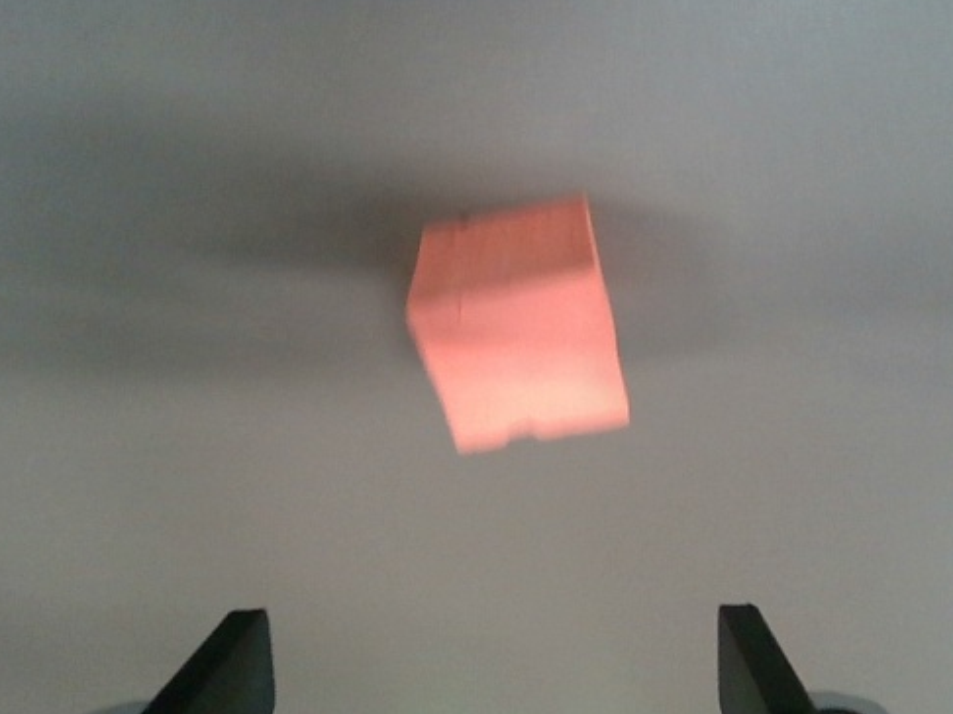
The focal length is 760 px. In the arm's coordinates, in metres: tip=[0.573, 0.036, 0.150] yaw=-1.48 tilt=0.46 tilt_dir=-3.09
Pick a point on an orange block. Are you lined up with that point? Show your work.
Orange block: at (508, 308)
Going straight down, the gripper lands at: (513, 358)
Error right in the picture ~ -0.001 m
Error up in the picture ~ 0.018 m
Picture right, in the arm's axes = (cos(yaw), sin(yaw)) = (cos(-1.48), sin(-1.48)) = (0.091, -0.996)
Picture up, in the arm's axes = (-sin(yaw), cos(yaw)) = (0.996, 0.091)
Move = error right * picture right + error up * picture up = -0.001 * (0.091, -0.996) + 0.018 * (0.996, 0.091) = (0.018, 0.003) m
New position = tip + move = (0.573, 0.036) + (0.018, 0.003) = (0.591, 0.039) m
Distance to move = sqrt(0.018**2 + 0.003**2) = 0.018 m
Lined up (within 0.02 m)? 0.018 < 0.02, so yes
